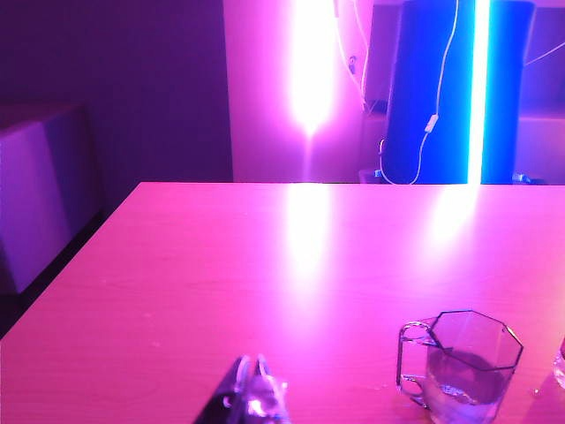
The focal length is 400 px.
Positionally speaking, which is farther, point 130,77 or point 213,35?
point 130,77

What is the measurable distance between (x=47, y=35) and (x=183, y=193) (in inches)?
49.28

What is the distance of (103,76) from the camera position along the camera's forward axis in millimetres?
1698

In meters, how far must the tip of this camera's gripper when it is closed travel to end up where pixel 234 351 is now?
0.431

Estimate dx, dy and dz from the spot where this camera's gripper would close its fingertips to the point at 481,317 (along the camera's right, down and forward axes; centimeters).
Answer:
(20.7, 7.0, 32.1)

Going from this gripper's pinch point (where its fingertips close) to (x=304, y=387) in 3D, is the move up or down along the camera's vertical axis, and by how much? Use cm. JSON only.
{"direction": "down", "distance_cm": 15.8}

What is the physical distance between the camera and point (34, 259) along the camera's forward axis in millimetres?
1506

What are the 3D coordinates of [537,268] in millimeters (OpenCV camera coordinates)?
(412, 93, 671)

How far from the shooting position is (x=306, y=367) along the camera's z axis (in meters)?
0.477

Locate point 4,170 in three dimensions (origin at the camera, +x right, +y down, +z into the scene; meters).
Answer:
(-0.952, -0.144, 1.342)

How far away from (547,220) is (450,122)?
601mm

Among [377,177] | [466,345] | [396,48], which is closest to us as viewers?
[466,345]

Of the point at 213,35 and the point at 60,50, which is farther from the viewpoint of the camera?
the point at 60,50

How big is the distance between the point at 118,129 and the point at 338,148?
0.975 m

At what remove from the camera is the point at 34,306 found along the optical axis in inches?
22.56

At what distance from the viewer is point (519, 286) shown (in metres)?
0.627

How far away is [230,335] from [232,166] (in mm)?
1279

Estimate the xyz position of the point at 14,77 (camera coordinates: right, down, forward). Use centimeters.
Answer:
(-120.1, -59.2, 174.8)

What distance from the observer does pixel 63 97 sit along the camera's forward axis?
5.777 feet

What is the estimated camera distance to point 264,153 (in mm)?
1673

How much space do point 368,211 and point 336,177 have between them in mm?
815

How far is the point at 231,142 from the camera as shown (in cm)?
170.9

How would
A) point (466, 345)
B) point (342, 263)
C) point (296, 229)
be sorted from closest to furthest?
point (466, 345), point (342, 263), point (296, 229)

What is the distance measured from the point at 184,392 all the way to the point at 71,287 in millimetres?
287

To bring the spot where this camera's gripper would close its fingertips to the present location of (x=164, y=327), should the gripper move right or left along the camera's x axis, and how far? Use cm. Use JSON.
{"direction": "left", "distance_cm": 15.8}

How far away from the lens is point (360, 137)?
5.224ft

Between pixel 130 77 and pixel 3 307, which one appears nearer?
pixel 3 307
